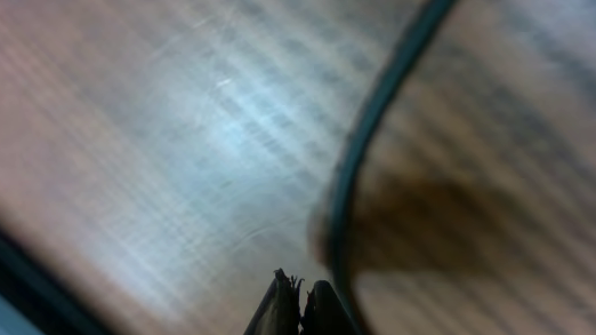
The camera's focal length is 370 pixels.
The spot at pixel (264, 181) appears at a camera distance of 0.110 metres.
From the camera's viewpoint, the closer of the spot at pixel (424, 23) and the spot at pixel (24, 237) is the spot at pixel (424, 23).
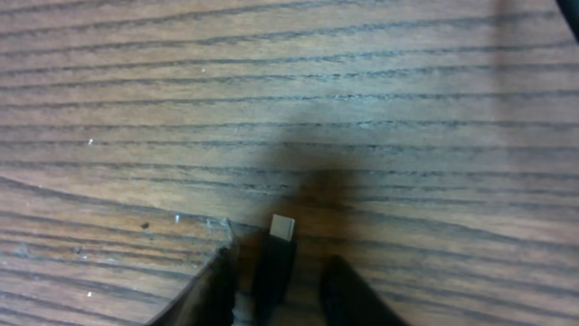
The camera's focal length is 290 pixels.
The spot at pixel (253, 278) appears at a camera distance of 0.101 metres.
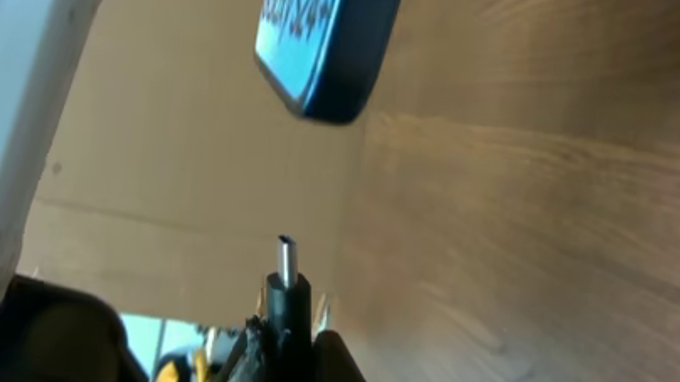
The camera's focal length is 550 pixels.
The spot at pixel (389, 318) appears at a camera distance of 0.654 metres.
